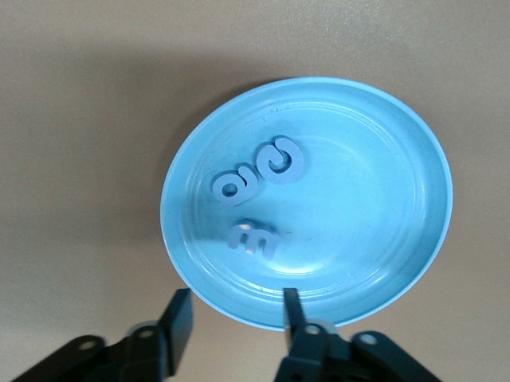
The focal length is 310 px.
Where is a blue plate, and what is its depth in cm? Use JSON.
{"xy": [347, 230], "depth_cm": 23.4}
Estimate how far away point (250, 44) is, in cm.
18.6
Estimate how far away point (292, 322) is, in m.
0.12
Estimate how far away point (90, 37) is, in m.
0.18
